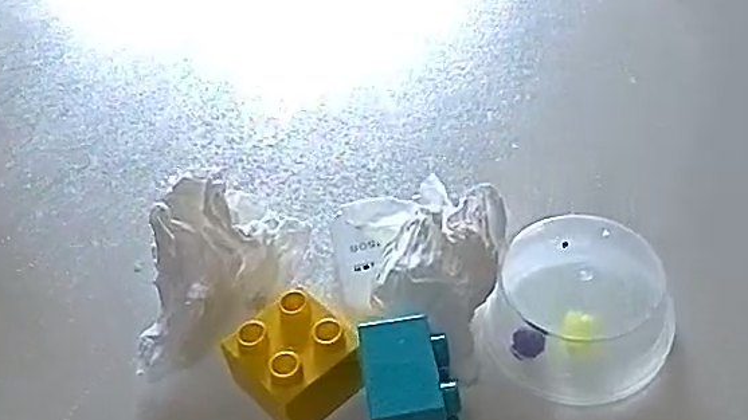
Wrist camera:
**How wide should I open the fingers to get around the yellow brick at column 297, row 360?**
3.4 cm

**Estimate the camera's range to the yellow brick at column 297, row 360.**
22.8 cm

